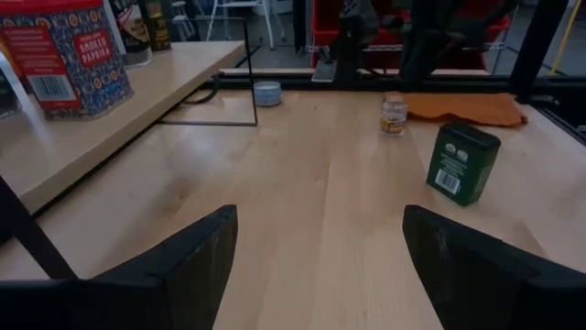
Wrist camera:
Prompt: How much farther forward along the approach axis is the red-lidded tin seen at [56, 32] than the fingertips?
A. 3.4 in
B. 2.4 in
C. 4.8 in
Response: C

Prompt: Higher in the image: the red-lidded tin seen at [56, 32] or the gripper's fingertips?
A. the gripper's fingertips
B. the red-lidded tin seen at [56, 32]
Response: B

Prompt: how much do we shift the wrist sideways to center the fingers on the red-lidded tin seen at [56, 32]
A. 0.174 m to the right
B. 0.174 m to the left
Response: B

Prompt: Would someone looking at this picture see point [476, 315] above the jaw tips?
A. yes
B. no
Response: B

